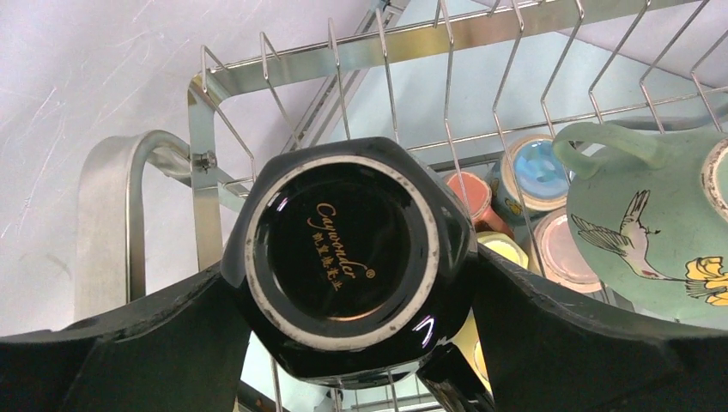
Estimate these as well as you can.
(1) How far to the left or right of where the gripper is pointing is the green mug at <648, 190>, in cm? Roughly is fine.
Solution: 12 cm to the right.
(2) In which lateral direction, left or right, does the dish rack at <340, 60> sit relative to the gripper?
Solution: Left!
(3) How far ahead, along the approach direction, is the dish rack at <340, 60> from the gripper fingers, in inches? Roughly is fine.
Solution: I'd say 5 in.
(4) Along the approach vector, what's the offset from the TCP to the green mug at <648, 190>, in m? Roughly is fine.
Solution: 0.02 m from the fingertips.
